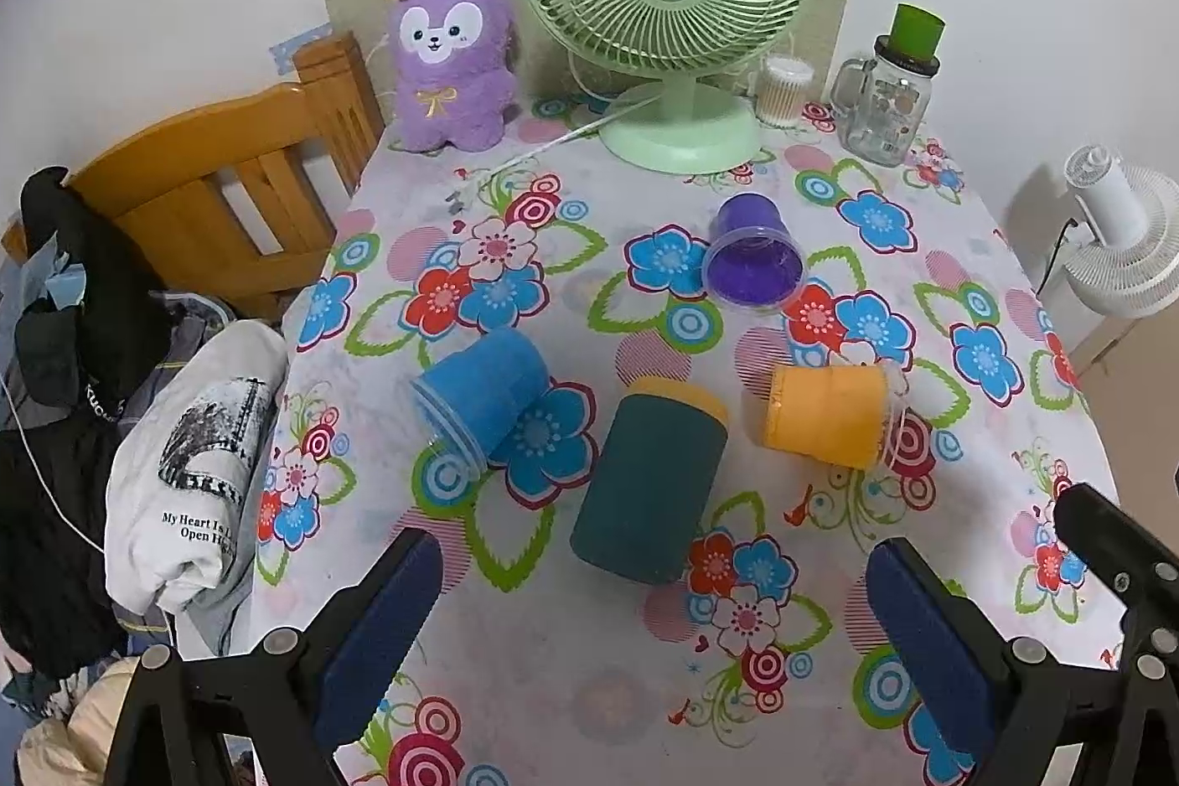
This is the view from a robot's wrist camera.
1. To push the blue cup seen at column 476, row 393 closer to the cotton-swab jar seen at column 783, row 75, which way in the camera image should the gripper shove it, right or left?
right
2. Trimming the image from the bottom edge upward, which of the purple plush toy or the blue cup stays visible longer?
the purple plush toy
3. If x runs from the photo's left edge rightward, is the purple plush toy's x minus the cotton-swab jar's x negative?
yes
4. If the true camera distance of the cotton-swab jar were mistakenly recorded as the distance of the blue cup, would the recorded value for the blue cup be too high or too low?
too high
